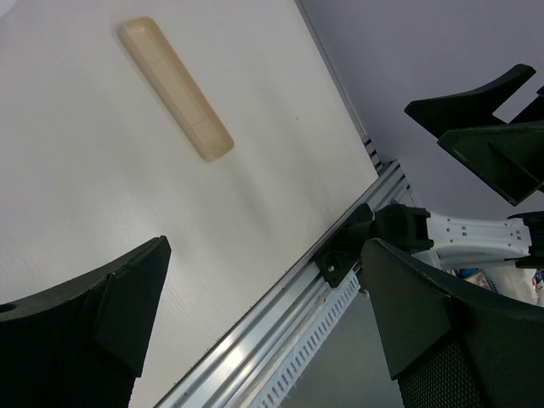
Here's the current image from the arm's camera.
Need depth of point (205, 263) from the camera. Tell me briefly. It's about 0.429 m away.
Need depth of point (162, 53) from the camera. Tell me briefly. It's about 0.443 m away.
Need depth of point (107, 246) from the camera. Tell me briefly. It's about 0.357 m away.
